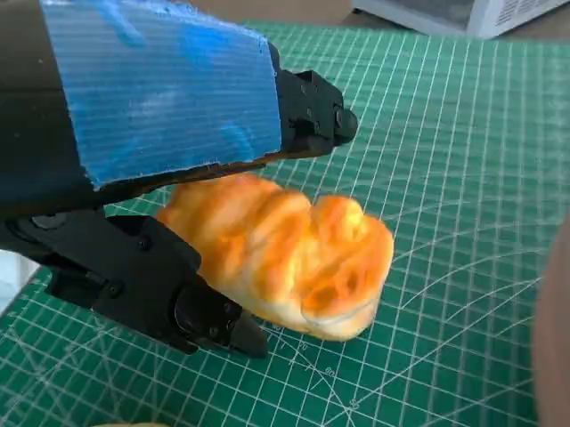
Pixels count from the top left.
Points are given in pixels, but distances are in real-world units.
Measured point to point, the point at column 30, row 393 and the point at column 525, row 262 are 0.237 m apart.
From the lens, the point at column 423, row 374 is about 0.142 m away.
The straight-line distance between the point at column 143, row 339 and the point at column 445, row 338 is 0.138 m.
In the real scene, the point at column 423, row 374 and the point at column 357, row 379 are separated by 0.027 m, point to point.
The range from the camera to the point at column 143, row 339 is 0.167 m.
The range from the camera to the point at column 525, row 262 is 0.162 m.
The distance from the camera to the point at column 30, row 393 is 0.160 m.
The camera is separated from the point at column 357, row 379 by 0.145 m.
